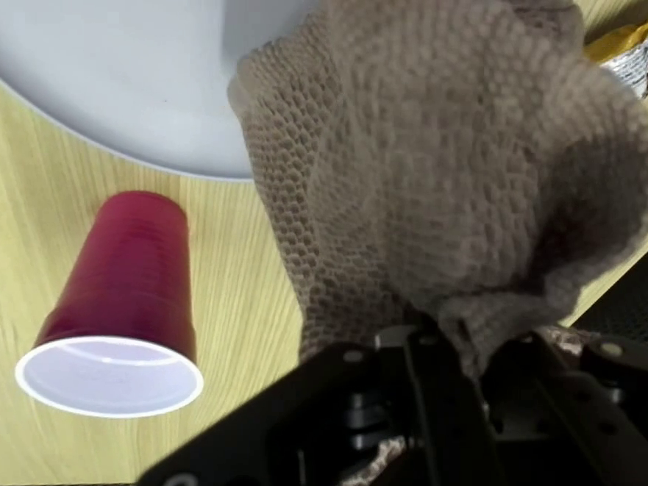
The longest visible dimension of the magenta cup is 12.8 centimetres.
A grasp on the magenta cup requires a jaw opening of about 7.8 centimetres.
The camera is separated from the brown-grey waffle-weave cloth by 13.1 centimetres.
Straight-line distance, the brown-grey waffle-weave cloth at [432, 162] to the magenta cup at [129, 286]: 21.1 centimetres.
